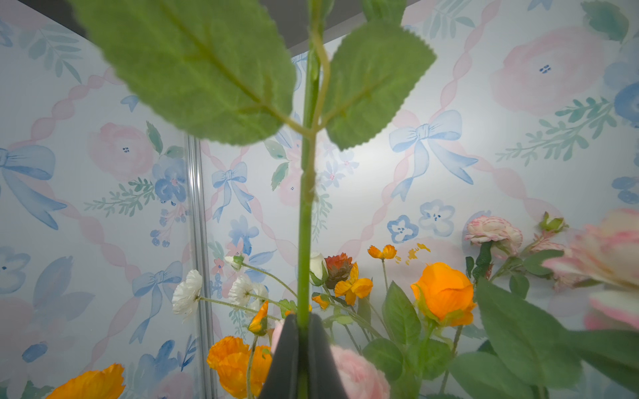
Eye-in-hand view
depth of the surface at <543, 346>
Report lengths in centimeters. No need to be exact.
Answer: 11
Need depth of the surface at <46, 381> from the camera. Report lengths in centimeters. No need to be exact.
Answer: 42
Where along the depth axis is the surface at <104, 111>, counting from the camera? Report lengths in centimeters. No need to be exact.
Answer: 55
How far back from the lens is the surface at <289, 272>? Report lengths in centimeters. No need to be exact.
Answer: 62
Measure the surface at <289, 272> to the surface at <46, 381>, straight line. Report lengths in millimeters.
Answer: 503
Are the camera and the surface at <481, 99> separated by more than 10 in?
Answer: yes
